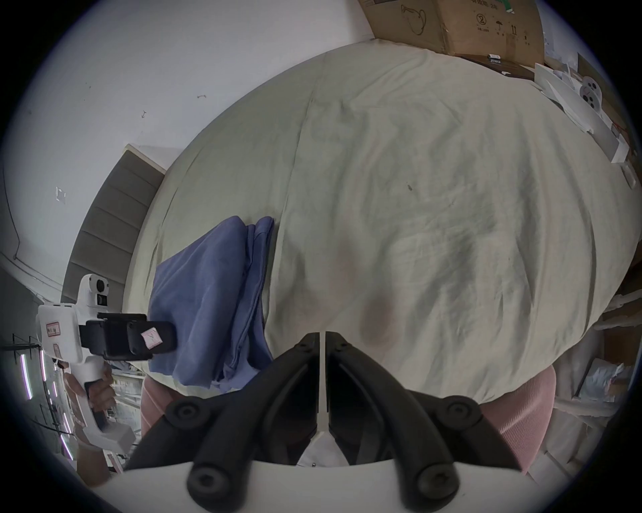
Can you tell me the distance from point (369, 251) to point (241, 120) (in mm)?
585

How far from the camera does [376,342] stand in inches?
4.85

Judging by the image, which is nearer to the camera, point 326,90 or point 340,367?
point 340,367

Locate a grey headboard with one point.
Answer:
[107, 235]

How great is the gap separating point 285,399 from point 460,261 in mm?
138

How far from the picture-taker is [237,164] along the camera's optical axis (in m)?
0.313

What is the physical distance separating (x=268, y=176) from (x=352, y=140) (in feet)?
0.411

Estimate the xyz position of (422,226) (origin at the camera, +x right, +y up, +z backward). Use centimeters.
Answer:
(8.1, 2.4, -13.6)

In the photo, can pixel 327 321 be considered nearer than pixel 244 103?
Yes

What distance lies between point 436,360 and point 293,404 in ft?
0.326

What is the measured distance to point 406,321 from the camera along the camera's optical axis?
4.69 inches

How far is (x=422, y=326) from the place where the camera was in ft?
0.371

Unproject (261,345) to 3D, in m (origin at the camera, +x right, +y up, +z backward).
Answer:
(-0.054, -0.080, -0.154)

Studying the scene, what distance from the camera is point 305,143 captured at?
24.0 centimetres

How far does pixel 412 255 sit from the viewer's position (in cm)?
13.2

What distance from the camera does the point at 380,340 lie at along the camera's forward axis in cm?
12.3

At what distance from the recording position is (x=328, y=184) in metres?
0.191
